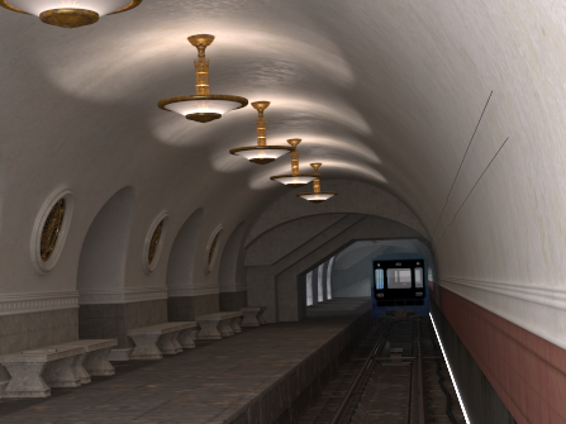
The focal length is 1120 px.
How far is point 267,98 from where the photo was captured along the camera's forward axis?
1683cm

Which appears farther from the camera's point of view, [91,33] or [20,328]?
[20,328]

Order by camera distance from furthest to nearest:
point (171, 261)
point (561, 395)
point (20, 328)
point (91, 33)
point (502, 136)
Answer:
1. point (171, 261)
2. point (20, 328)
3. point (91, 33)
4. point (502, 136)
5. point (561, 395)

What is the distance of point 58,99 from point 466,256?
5.01 meters

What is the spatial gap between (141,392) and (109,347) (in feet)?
9.45

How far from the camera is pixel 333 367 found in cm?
2604

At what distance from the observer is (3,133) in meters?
12.1

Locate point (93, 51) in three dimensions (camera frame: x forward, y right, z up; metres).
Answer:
(11.87, -2.02, 1.71)

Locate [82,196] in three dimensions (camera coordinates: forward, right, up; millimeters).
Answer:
(15841, -2835, 215)

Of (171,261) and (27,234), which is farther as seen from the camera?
(171,261)

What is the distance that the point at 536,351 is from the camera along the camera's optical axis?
6.07m

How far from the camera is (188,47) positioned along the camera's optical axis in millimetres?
12901

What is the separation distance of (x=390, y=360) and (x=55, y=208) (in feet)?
57.3

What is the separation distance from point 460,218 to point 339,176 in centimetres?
1787

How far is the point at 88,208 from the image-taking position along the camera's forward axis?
1632cm

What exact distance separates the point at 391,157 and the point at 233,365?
4650mm

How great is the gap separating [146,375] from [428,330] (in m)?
30.7

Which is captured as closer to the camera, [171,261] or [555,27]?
[555,27]

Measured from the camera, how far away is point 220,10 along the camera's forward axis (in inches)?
439

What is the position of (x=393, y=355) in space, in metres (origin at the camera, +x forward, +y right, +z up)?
(31.15, 3.04, -3.95)

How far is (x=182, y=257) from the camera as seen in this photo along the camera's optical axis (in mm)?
25160

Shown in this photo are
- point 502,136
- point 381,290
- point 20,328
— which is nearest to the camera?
point 502,136

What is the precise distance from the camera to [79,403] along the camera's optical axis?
12424mm
